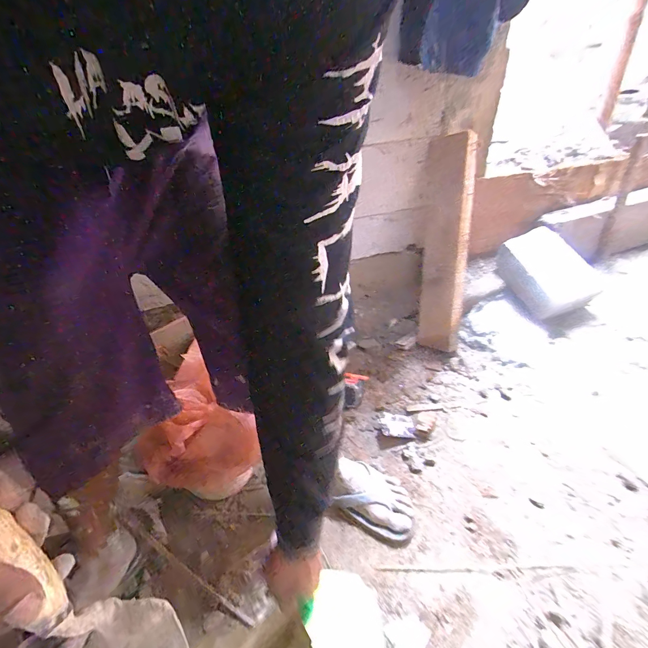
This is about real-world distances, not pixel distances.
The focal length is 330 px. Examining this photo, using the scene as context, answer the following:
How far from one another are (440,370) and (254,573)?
0.73 m

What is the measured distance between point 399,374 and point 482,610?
1.933 ft

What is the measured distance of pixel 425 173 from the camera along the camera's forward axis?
41.79 inches

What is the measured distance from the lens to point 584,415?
2.746 ft

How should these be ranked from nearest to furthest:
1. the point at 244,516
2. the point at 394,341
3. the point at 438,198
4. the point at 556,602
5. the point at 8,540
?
the point at 8,540 < the point at 556,602 < the point at 244,516 < the point at 438,198 < the point at 394,341

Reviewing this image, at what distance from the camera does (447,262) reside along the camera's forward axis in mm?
1015

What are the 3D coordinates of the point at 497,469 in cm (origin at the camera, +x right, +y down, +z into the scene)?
(41.2, 34.6, 77.5)

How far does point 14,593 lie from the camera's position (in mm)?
201

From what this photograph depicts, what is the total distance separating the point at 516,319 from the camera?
111.2 cm

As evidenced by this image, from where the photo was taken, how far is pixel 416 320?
43.87 inches

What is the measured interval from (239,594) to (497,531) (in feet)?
1.73

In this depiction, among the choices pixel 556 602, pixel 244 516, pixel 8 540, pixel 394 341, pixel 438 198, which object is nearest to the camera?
pixel 8 540

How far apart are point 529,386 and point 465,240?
0.46 m

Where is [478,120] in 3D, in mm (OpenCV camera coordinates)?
(507, -666, 1068)

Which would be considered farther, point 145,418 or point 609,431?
point 609,431

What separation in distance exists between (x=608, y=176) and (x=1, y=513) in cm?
222.5

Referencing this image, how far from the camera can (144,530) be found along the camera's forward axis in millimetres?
722

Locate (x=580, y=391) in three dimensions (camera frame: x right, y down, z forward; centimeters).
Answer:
(70.0, 18.4, 88.7)

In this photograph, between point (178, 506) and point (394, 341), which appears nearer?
point (178, 506)

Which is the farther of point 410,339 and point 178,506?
point 410,339

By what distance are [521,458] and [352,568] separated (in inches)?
18.65

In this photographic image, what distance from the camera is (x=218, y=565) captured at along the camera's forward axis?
681 millimetres

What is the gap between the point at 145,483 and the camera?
798 millimetres
